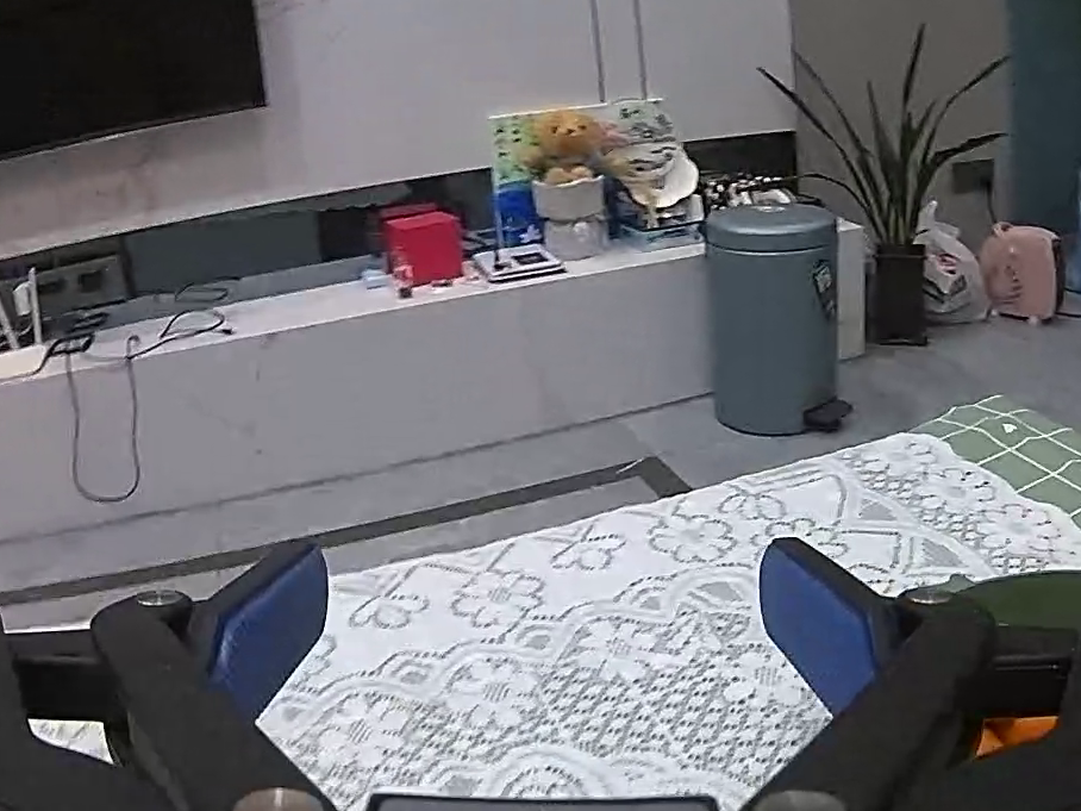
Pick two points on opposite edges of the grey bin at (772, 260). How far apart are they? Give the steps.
True span ~ 23.7 cm
Opposite edges: (711, 319), (836, 319)
Span in pixels = 836 - 711 = 125 px
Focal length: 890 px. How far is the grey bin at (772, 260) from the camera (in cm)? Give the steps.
Depth = focal length * true span / span in pixels = 890 * 23.7 / 125 = 168.7 cm
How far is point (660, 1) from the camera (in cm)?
184.5
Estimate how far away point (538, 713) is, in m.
0.438
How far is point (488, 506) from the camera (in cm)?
151.3
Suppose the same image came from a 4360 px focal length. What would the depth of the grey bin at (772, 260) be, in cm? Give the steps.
Depth = focal length * true span / span in pixels = 4360 * 23.7 / 125 = 826.7 cm
